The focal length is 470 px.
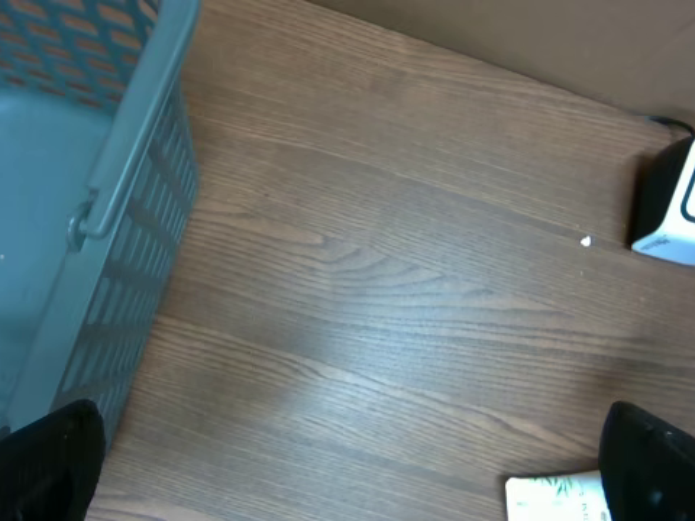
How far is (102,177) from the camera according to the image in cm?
19.8

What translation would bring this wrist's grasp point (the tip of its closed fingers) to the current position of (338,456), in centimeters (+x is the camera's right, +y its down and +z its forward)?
(-0.8, 15.7, 36.2)

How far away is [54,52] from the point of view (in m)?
0.382

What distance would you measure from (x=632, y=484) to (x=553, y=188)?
1.670 ft

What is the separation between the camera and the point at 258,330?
0.466 metres

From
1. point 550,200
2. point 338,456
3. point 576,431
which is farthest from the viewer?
point 550,200

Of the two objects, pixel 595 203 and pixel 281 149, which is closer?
pixel 281 149

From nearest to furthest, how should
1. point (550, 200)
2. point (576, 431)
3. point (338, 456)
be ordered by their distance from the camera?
point (338, 456)
point (576, 431)
point (550, 200)

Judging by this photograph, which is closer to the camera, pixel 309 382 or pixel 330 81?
pixel 309 382

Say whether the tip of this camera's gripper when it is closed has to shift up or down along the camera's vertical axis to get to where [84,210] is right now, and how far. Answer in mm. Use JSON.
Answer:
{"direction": "up", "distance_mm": 55}

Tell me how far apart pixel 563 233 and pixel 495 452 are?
24.8 cm

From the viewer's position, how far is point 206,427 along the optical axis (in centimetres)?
44.5

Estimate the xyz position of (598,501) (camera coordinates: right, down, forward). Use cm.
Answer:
(4.6, 4.4, 8.6)

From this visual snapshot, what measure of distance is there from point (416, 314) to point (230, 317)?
0.188 meters

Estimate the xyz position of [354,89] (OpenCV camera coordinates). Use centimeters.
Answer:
(0.7, -19.0, 52.1)

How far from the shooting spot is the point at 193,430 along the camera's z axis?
1.454 feet

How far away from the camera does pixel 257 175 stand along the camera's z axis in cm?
49.1

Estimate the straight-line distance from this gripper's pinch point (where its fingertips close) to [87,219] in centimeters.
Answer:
15.3

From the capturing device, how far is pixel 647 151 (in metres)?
0.558

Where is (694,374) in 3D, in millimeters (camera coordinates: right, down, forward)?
(388, 127, 522)

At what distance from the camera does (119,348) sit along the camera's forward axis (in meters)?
0.337

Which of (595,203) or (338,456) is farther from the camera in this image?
(595,203)

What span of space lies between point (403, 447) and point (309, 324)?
0.506ft

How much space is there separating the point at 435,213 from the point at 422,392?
189 millimetres

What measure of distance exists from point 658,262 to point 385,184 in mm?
328

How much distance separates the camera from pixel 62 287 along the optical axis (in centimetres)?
19.6

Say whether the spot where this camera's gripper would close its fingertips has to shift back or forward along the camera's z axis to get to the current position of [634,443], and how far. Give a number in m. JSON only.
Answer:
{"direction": "back", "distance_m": 0.019}
